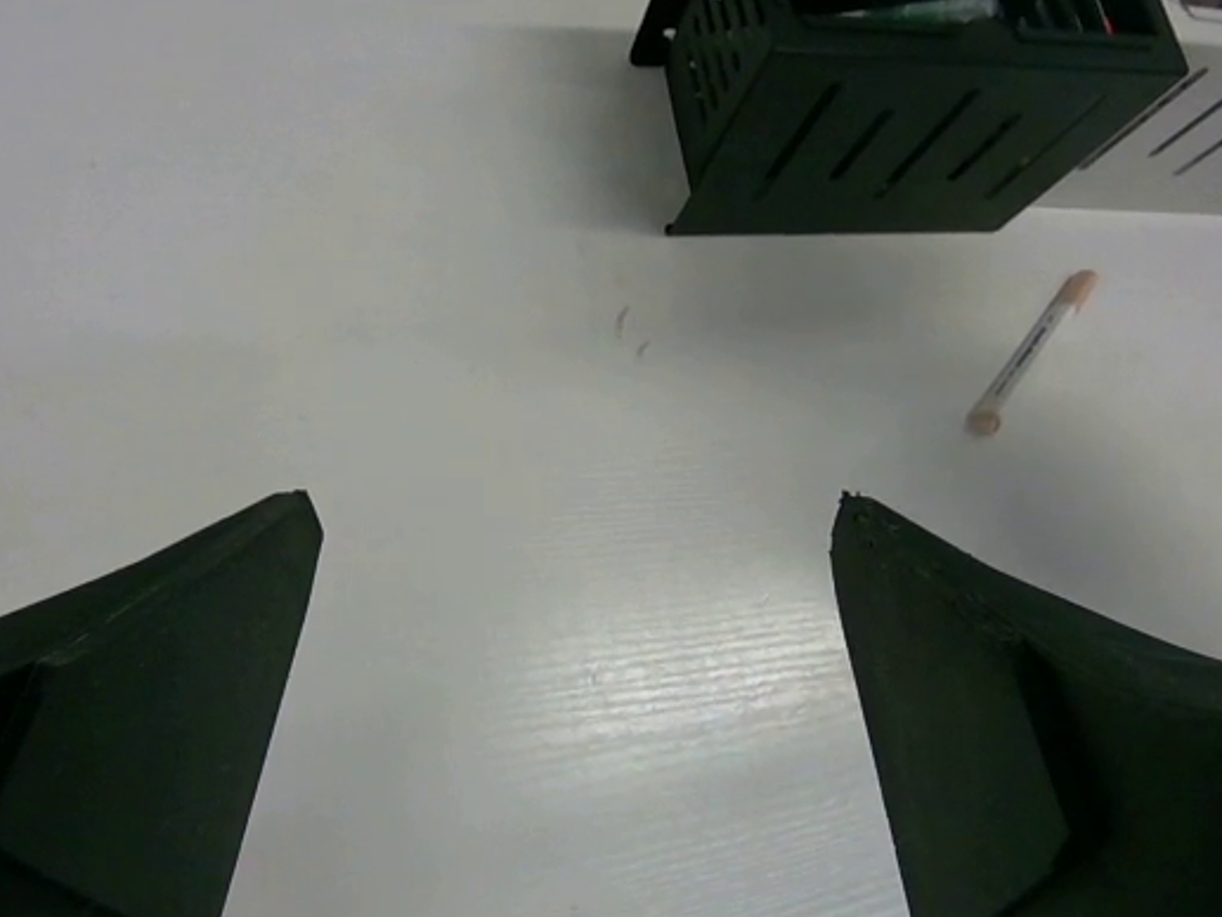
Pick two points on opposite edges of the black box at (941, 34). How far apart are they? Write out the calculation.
Real span ≈ 23.2 cm
Edge pixels: (639, 34), (1171, 34)
Span in pixels = 1171 − 639 = 532 px
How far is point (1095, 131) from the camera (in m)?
0.406
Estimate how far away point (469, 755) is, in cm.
33.7
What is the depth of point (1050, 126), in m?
0.398
